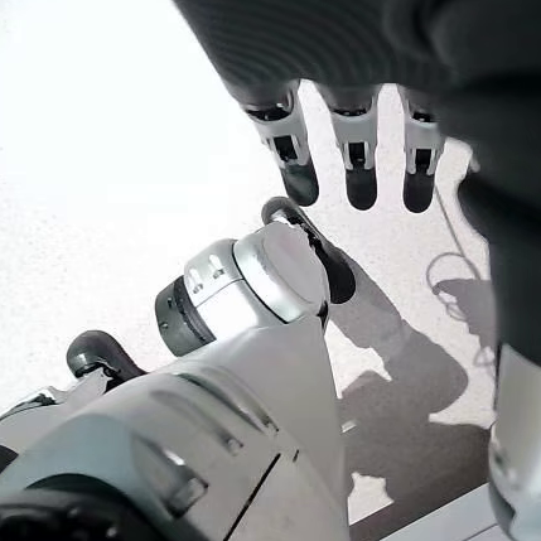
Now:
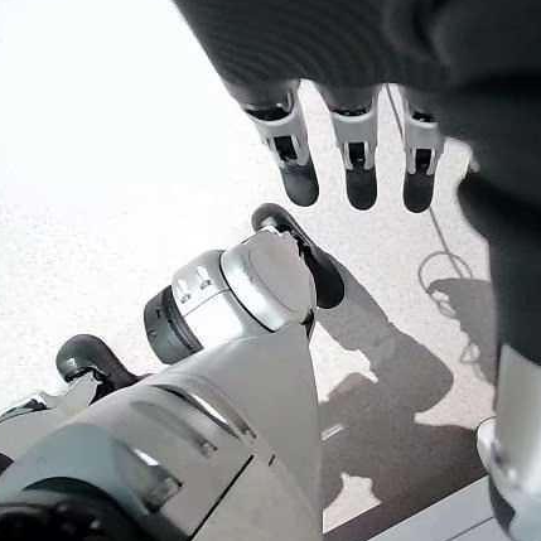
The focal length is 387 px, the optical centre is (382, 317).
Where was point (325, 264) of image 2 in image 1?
[336, 258]
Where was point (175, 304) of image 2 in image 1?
[188, 294]
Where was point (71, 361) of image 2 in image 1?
[81, 356]
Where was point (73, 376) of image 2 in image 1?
[83, 372]
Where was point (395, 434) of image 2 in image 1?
[407, 432]
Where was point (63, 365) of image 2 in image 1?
[73, 360]
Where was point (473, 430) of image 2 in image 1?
[487, 429]
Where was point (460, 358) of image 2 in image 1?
[474, 360]
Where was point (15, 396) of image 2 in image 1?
[25, 392]
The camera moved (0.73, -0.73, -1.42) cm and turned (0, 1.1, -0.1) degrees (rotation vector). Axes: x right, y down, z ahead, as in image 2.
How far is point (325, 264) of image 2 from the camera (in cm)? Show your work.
Same point in image 1: (336, 258)
Lens distortion: small
Corrected for the turn = (336, 258) rotated by (0, -1.1, 0.1) degrees = (329, 258)
Parallax in y = 258 - 264 = -6 px, too small to triangulate
Estimated depth ≈ 65.5 cm
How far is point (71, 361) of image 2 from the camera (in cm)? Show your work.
Same point in image 1: (81, 356)
Lens distortion: too large to triangulate
Estimated depth ≈ 60.4 cm
